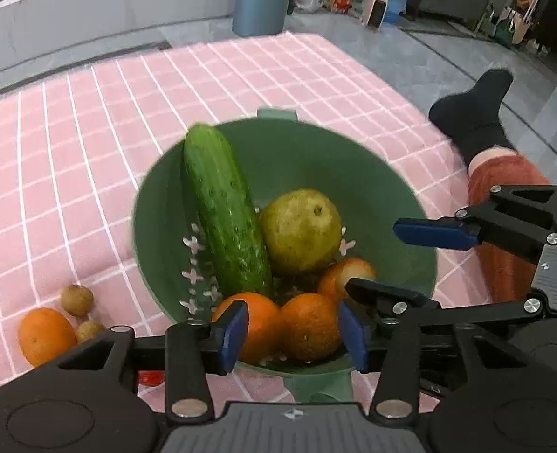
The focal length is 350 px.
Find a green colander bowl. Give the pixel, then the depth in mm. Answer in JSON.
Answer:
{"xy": [384, 192], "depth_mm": 261}

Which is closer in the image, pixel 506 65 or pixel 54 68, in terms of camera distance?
pixel 54 68

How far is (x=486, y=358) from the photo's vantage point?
0.079 meters

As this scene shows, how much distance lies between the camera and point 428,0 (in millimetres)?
2081

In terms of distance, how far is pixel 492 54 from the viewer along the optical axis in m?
2.300

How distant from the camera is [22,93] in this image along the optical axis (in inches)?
14.33

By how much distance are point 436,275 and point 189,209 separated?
0.603 ft

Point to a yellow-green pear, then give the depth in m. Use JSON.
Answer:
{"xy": [300, 230], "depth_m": 0.228}

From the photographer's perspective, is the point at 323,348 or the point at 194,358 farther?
the point at 323,348

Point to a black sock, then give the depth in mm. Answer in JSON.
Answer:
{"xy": [482, 117], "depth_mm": 396}

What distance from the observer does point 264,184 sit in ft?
0.966

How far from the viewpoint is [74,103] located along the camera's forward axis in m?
0.365

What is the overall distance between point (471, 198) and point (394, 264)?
167mm

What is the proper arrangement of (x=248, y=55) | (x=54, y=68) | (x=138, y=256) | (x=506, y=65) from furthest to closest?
(x=506, y=65), (x=54, y=68), (x=248, y=55), (x=138, y=256)

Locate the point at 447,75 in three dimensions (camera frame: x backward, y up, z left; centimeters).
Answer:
(-166.1, 85.3, -94.8)

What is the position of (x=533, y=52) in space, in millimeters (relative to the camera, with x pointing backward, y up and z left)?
(-3199, 2293, -3322)

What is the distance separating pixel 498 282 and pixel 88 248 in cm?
36.1

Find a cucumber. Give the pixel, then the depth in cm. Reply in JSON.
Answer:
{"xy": [223, 212], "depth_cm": 21.8}

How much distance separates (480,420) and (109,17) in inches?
68.24

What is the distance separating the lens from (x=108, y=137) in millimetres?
337

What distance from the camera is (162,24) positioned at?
1.414m
